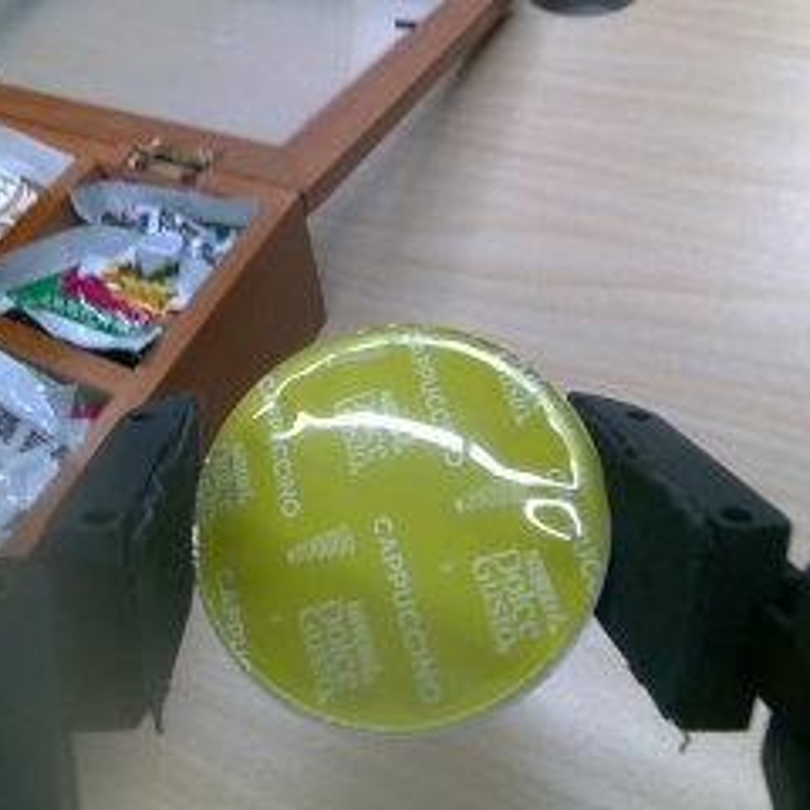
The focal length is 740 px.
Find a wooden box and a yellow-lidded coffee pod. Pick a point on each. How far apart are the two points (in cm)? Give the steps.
Wooden box: at (42, 65), depth ≈ 33.4 cm
Yellow-lidded coffee pod: at (403, 514), depth ≈ 8.6 cm
Gap in the image plane ≈ 21.6 cm
Depth gap = 33.4 − 8.6 = 24.8 cm
Straight-line distance = √(gap in the image plane² + depth gap²) = √(21.6² + 24.8²) = 32.9 cm
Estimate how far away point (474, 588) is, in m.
0.082
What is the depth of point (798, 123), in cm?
24.2
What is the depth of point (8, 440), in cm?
17.2
